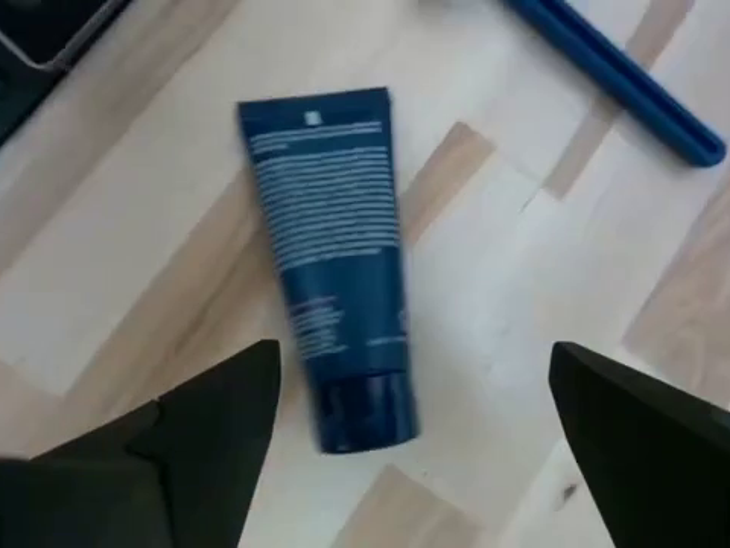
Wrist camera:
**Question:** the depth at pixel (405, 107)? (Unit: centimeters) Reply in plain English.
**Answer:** Pixel (405, 107) sits about 15.0 centimeters away.

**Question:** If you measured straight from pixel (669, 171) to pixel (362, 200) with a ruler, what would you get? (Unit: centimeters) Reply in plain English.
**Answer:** Close to 10.6 centimeters.

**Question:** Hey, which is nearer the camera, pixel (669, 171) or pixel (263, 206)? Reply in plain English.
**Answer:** pixel (263, 206)

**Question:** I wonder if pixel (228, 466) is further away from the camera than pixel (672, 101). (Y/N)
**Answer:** N.

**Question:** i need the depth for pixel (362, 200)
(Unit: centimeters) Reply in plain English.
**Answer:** 13.6 centimeters.

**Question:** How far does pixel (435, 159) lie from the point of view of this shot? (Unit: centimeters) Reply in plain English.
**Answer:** The camera is 15.0 centimeters from pixel (435, 159).

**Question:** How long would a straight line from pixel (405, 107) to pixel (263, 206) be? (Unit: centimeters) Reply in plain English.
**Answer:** Around 5.3 centimeters, point to point.

